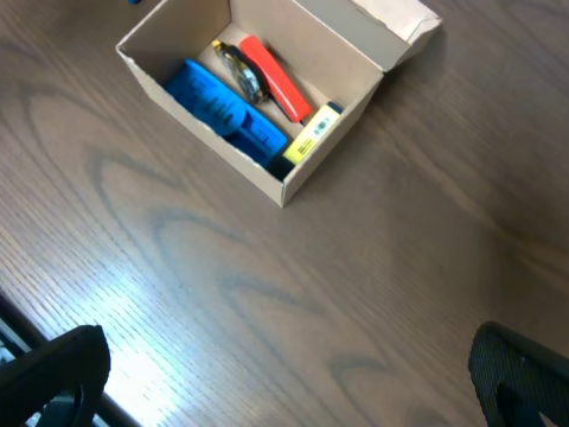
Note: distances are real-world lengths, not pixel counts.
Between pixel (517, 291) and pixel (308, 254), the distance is 0.22 meters.
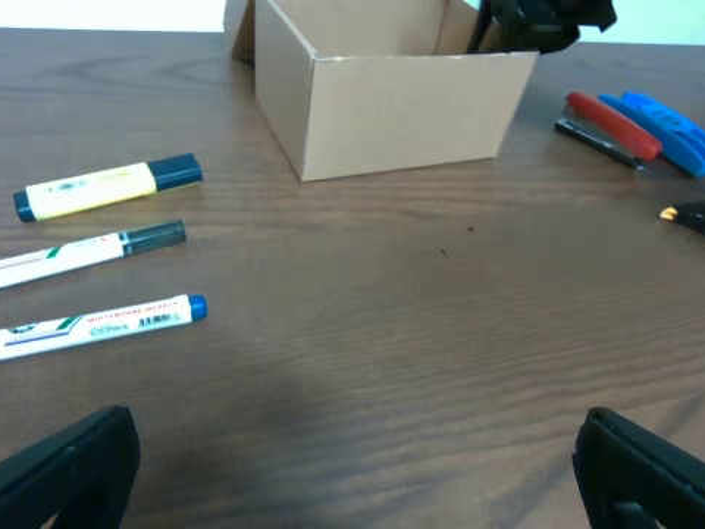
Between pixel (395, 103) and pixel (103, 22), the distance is 0.36 meters.
